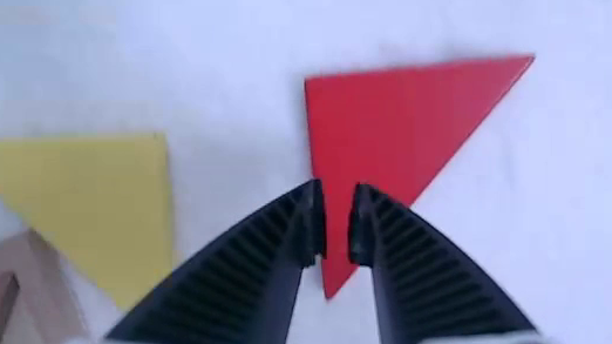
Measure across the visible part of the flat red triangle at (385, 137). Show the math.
Physical size ≈ 5.0 cm
Endpoints: (313, 76), (433, 179)
Size in pixels = √((433 − 313)² + (179 − 76)²) = 158 px
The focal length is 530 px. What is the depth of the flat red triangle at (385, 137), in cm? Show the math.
Distance = focal length × physical size / size in pixels = 530 × 5.0 / 158 = 16.8 cm
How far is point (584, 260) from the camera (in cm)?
16.9
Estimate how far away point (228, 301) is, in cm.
9.0
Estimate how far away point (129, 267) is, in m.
0.168
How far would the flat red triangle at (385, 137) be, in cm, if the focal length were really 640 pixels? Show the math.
Distance = focal length × physical size / size in pixels = 640 × 5.0 / 158 = 20.3 cm
